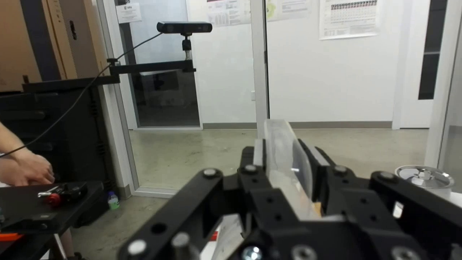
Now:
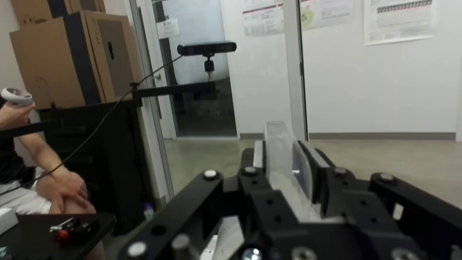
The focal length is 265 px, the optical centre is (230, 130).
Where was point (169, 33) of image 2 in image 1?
[129, 18]
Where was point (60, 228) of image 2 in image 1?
[48, 193]
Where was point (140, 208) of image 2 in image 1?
[104, 197]
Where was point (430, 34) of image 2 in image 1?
[375, 32]
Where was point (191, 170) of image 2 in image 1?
[155, 160]
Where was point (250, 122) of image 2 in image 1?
[213, 112]
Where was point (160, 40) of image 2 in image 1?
[120, 25]
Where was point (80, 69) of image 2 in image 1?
[37, 50]
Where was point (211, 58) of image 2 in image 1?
[189, 37]
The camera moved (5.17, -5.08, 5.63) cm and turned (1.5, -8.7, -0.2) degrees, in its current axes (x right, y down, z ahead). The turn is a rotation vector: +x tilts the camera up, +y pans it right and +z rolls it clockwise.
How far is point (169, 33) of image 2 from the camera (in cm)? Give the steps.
In image 1: (129, 18)
Lens distortion: small
With the camera's turn undone = (129, 18) rotated by (-1.5, 8.7, 0.2) degrees = (174, 31)
Disparity in x = 174 − 169 = 5 px, too small to triangulate
Depth by eye ≈ 322.4 cm
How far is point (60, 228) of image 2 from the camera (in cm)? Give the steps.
In image 1: (48, 193)
Lens distortion: small
With the camera's turn undone = (48, 193) rotated by (-1.5, 8.7, 0.2) degrees = (101, 194)
Disparity in x = 101 − 60 = 41 px
Pixels from centre = 101 − 230 = -129 px
Depth = (focal length × move right − pixels from centre × move ahead) ÷ disparity = (265 × 5.17 − (-129) × 5.63) ÷ 41 = (1370.05 − (-726.27)) ÷ 41 = 2096.32 ÷ 41 = 51.1 cm
